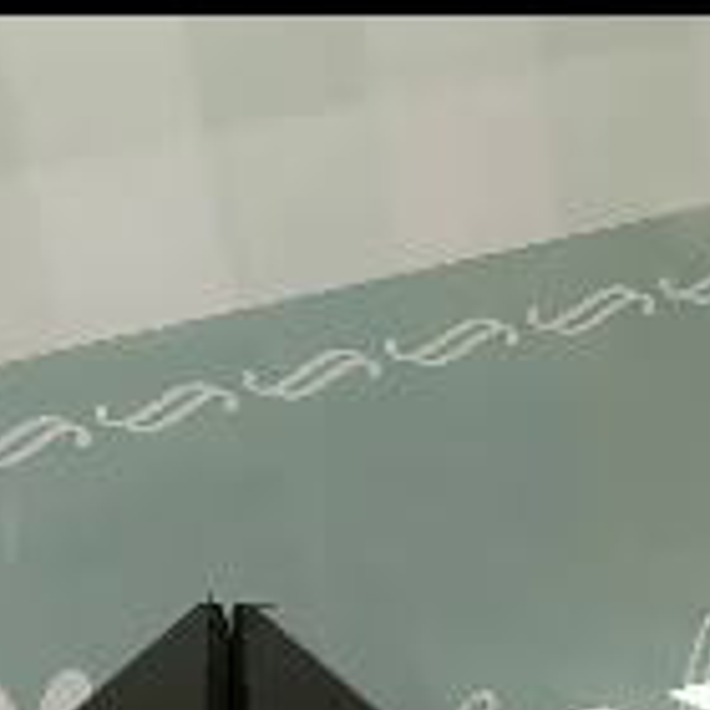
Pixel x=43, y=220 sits 26cm from the camera.
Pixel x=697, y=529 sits 32cm from the camera.
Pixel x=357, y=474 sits 30cm from the camera.
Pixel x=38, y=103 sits 26cm from the camera.
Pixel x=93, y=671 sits 28cm from the camera.
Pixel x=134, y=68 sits 26cm from the camera.
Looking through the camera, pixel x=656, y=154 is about 30cm away.
